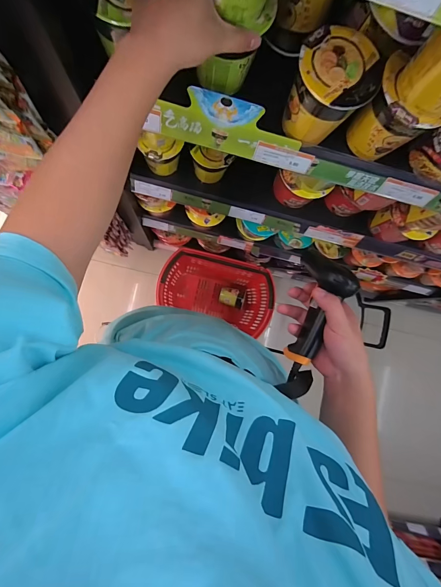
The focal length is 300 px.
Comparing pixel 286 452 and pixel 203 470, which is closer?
pixel 203 470

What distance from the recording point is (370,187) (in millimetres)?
516

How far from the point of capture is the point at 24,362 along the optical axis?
21.2cm

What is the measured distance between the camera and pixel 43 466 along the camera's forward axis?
0.180 meters

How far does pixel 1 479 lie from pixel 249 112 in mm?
476

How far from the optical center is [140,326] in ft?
1.539

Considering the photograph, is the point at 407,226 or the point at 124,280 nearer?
the point at 407,226

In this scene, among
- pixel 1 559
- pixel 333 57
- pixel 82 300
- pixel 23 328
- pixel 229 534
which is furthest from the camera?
pixel 82 300

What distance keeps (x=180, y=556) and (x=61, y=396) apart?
0.413 feet

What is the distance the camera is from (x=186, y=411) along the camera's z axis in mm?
247

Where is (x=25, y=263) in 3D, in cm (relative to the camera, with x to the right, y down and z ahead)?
(-17.8, -2.8, 27.6)

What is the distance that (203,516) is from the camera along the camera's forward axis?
0.182 m

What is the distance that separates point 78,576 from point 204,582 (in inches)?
2.48

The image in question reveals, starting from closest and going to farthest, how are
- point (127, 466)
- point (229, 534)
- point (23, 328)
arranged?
point (229, 534), point (127, 466), point (23, 328)

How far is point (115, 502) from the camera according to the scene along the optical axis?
180 mm

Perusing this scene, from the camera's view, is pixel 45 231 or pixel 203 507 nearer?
pixel 203 507

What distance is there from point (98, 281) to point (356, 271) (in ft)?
3.532

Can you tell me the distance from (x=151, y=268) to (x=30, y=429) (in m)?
1.346

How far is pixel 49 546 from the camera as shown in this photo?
0.156 m

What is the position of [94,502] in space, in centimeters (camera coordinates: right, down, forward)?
(-7.4, 12.3, 17.7)

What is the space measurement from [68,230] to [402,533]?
202.1 cm

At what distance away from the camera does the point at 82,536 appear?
164 mm

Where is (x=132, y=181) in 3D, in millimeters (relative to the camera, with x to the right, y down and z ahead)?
(-218, -277, 747)
